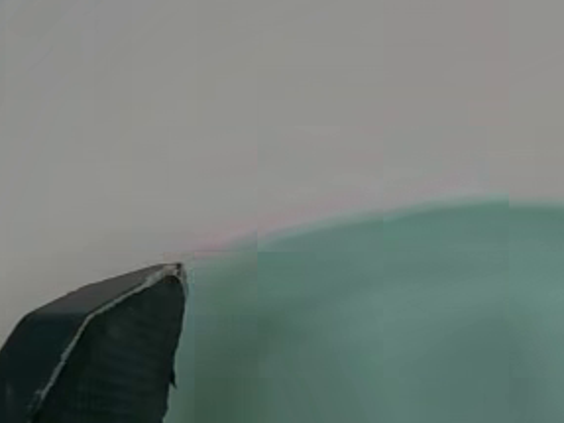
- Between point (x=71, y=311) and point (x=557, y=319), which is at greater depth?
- Point (x=557, y=319).
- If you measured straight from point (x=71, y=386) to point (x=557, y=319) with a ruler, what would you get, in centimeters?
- 11.6 centimetres.
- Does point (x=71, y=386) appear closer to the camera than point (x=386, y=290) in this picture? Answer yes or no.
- Yes.
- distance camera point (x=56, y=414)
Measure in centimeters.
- 6.9 centimetres.
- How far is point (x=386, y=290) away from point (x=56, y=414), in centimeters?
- 11.3 centimetres.
